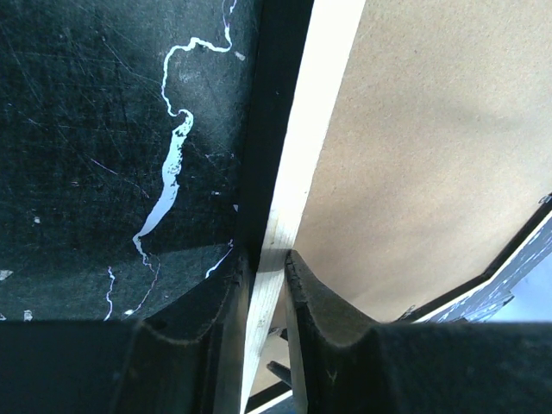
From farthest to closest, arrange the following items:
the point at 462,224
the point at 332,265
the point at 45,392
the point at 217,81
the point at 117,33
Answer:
the point at 462,224, the point at 332,265, the point at 217,81, the point at 117,33, the point at 45,392

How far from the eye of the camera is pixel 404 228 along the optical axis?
21.9cm

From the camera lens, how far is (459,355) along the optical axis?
0.032m

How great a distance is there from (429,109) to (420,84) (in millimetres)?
17

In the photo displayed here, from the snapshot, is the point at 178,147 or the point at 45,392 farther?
the point at 178,147

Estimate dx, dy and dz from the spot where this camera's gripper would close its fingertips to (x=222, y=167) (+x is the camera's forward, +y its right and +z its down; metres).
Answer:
(-0.023, -0.014, -0.032)

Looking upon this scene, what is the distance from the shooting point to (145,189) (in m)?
0.115

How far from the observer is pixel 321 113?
0.111m

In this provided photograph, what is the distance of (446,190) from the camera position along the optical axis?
0.695 feet

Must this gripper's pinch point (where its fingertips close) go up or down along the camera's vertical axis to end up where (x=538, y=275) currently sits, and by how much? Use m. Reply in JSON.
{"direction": "down", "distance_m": 0.117}

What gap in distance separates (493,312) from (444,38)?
0.849 m

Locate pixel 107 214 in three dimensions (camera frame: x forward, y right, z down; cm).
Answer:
(11.4, -5.2, 0.2)

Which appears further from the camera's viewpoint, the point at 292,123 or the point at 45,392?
the point at 292,123

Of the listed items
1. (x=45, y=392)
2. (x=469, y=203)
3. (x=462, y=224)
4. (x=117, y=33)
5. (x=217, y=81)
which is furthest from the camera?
(x=462, y=224)

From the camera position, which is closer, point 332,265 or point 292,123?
point 292,123

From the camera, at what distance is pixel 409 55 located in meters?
0.128

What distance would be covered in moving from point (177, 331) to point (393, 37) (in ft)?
0.354

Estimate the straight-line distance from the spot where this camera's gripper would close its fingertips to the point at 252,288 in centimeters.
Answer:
1.7

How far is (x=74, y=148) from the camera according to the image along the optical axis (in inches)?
3.74

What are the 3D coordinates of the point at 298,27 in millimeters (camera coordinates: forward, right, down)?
(92, 6, -45)

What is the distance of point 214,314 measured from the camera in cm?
8.0

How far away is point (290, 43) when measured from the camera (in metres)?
0.096

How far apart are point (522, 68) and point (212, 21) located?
150 millimetres

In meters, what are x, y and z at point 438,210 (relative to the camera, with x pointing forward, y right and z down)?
(0.226, 0.098, 0.002)

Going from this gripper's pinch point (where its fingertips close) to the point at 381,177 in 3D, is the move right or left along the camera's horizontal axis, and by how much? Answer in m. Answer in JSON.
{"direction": "right", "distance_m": 0.052}

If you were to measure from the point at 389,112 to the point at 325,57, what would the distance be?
5.3 centimetres

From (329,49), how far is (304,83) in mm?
11
